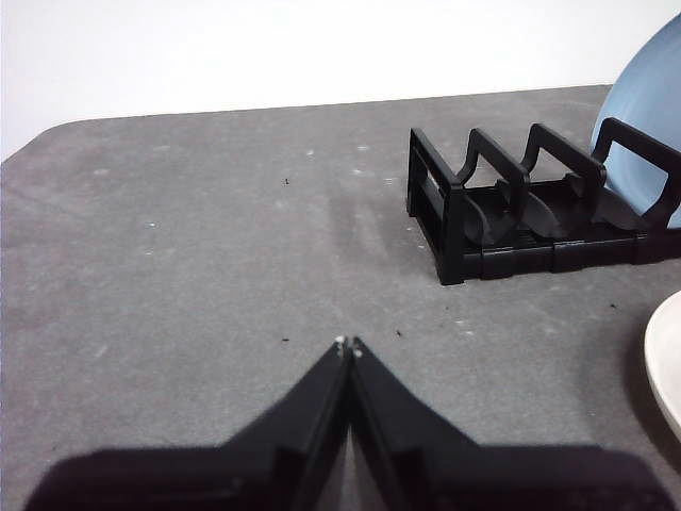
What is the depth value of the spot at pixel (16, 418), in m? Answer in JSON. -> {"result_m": 0.267}
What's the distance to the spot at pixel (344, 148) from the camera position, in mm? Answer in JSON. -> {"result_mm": 585}
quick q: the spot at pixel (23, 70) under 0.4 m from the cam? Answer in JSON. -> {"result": false}
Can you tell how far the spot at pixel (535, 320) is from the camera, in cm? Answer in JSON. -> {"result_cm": 31.7}
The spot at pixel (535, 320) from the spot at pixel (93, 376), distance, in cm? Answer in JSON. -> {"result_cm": 27.8}
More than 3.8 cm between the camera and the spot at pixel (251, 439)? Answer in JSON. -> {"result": true}
